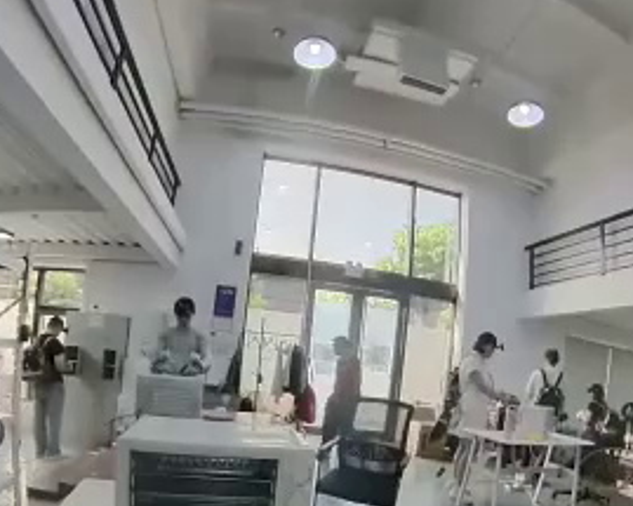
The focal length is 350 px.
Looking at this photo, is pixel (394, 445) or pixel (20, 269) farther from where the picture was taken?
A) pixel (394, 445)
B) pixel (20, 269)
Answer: A
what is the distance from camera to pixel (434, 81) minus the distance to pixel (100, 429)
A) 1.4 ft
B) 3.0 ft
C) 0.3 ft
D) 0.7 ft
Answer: B
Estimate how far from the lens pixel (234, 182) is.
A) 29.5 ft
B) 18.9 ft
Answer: B
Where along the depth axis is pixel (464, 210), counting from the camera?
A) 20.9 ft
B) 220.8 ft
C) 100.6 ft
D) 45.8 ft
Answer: A
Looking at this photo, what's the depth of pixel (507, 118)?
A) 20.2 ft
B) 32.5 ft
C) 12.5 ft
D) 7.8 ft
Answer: A
